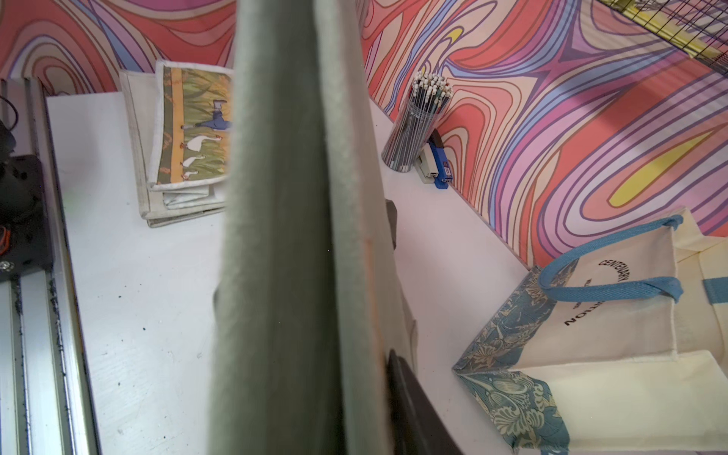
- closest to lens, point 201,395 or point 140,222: point 201,395
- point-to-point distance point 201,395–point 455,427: 0.337 meters
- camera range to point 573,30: 0.429 meters
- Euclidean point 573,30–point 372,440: 0.631 meters
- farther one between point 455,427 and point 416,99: point 416,99
